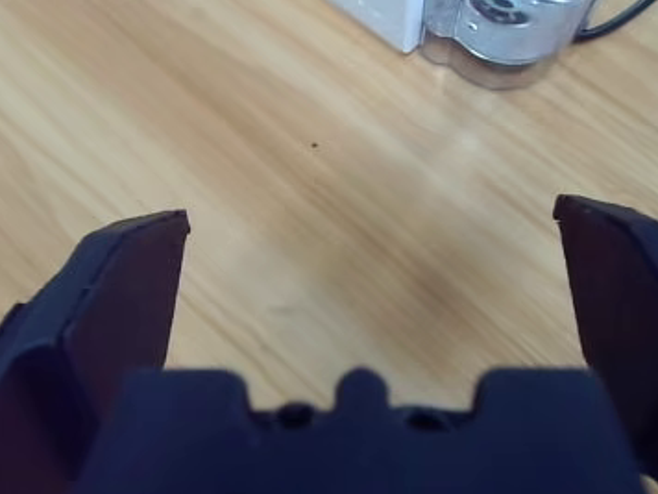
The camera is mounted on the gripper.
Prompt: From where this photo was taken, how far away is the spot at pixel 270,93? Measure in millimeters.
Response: ~312 mm.

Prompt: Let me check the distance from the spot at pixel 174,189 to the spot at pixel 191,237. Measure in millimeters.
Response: ~30 mm.

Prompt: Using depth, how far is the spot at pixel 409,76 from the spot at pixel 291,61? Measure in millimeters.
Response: ~68 mm.

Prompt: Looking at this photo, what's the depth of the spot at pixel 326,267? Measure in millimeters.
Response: ~283 mm.

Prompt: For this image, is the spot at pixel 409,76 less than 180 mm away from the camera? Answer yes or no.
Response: No.

